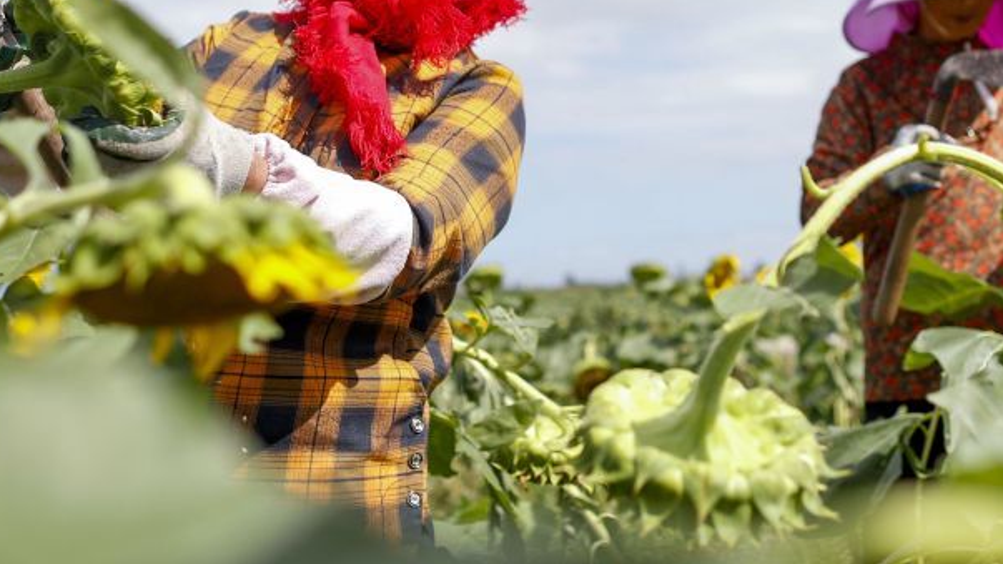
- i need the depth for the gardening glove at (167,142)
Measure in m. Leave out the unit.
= 2.46
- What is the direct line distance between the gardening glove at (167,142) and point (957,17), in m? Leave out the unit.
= 2.55
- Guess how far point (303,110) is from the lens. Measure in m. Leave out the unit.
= 3.61
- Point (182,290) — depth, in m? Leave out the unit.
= 1.63
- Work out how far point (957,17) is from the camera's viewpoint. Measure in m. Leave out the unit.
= 4.63
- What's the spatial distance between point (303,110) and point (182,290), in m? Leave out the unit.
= 1.98
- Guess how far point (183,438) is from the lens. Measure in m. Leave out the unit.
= 1.35
